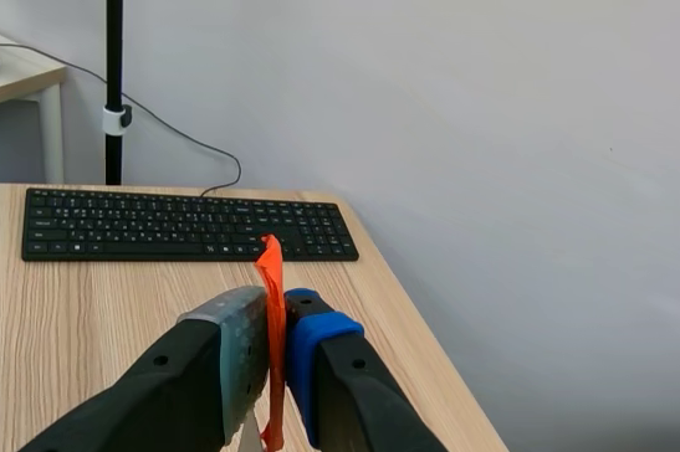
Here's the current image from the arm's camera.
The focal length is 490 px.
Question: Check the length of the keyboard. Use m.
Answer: 0.41 meters

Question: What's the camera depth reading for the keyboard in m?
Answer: 0.61 meters

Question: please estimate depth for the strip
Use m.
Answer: 0.12 meters

